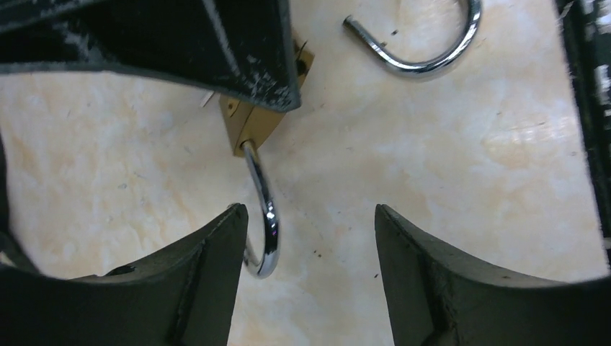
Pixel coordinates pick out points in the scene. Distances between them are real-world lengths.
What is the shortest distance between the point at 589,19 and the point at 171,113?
248 mm

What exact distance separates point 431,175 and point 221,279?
11.8 centimetres

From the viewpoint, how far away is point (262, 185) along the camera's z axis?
0.15 meters

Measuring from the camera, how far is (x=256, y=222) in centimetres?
21.5

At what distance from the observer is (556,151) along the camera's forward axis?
14.4cm

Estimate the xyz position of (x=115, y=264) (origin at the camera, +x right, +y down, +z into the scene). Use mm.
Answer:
(-178, 84, 282)

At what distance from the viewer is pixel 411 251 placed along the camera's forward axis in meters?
0.10

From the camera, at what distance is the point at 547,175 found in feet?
0.48

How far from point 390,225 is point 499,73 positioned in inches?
3.73

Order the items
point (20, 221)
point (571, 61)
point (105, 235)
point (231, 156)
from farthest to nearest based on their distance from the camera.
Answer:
point (20, 221) → point (105, 235) → point (231, 156) → point (571, 61)

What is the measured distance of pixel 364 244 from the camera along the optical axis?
0.19 meters

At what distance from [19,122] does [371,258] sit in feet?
1.22

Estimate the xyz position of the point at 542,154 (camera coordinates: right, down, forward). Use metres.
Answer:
(0.110, -0.009, 0.146)

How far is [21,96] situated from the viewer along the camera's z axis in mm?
309

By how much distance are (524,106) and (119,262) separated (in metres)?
0.32

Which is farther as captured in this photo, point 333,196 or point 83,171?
point 83,171

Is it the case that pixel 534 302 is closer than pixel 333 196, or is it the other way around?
pixel 534 302

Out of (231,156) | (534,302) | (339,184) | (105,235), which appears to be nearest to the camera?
(534,302)

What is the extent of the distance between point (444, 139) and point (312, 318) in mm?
141

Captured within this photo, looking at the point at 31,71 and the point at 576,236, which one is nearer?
the point at 31,71

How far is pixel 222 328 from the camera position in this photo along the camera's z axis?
0.360 ft

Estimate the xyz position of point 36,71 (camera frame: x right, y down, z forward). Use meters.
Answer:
(-0.076, -0.028, 0.085)

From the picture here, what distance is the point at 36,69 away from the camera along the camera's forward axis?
84mm
